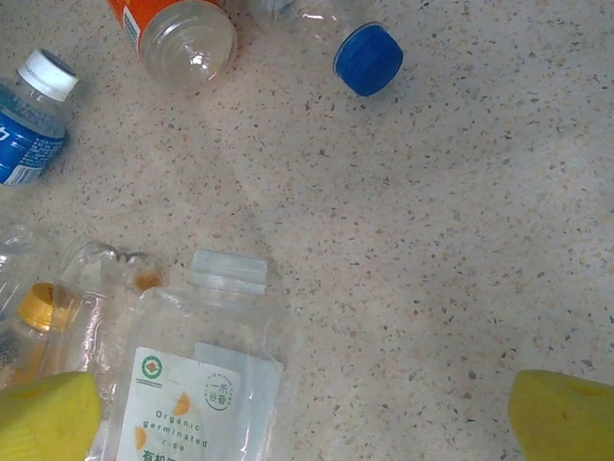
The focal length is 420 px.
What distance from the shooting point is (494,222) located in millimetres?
212

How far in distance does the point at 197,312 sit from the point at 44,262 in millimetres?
171

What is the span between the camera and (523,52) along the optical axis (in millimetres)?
219

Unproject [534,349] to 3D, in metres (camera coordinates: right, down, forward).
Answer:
(0.109, 0.057, 0.199)

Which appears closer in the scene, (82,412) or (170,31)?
(82,412)

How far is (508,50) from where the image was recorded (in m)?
0.222

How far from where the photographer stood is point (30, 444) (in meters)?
0.069

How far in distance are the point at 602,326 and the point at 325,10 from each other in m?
0.201

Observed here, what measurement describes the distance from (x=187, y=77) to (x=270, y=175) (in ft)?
0.263

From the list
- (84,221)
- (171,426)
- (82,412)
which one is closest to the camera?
(82,412)

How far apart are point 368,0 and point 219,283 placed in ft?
0.618

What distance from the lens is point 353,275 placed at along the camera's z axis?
0.757ft

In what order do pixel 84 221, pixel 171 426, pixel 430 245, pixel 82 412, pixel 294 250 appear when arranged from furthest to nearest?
pixel 84 221 > pixel 294 250 > pixel 430 245 > pixel 171 426 > pixel 82 412

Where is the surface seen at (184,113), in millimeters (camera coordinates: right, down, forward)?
(-84, -80, 282)

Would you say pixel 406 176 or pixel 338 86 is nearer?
pixel 406 176

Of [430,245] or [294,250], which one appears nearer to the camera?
[430,245]

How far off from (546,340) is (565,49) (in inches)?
5.74

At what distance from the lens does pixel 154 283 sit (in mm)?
260

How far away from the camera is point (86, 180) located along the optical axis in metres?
0.302

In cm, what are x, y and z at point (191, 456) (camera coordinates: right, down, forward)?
(-5.4, 10.6, 19.0)

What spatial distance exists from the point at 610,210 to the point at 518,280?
0.171 feet

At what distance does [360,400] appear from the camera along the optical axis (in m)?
0.220

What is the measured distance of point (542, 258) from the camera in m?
0.203
